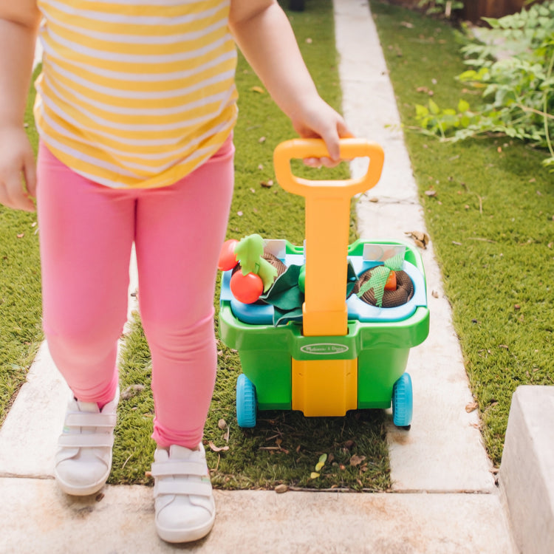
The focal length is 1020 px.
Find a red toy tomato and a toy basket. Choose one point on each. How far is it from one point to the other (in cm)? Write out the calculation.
Red toy tomato: pixel (247, 286), depth ≈ 131.3 cm
Toy basket: pixel (330, 320), depth ≈ 128.4 cm
Gap across the image ≈ 11.4 cm
Depth gap = 131.3 − 128.4 = 2.9 cm
Total distance = √(gap across the image² + depth gap²) = √(11.4² + 2.9²) = 11.8 cm
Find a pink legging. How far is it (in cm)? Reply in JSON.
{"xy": [163, 283], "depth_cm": 113.9}
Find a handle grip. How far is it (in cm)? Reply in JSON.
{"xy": [322, 151], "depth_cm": 114.2}
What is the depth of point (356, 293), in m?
1.354
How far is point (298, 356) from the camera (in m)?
1.305
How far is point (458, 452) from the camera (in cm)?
136.6
